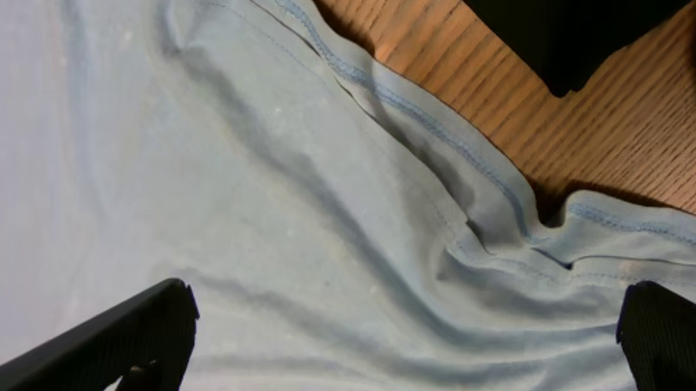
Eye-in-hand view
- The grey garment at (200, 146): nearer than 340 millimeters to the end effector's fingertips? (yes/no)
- Yes
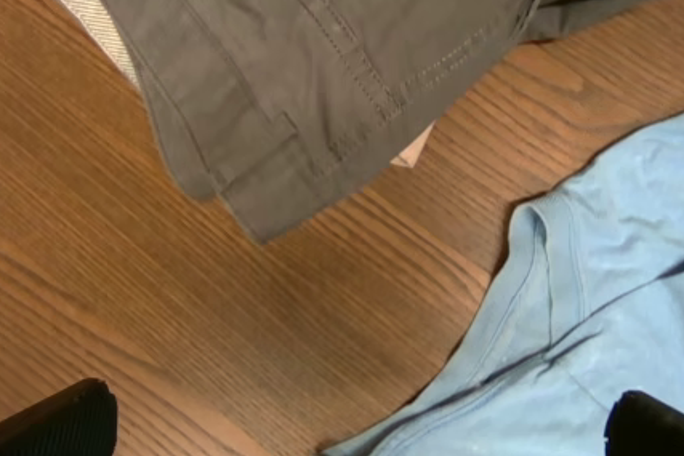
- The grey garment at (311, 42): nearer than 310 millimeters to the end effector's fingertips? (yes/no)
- Yes
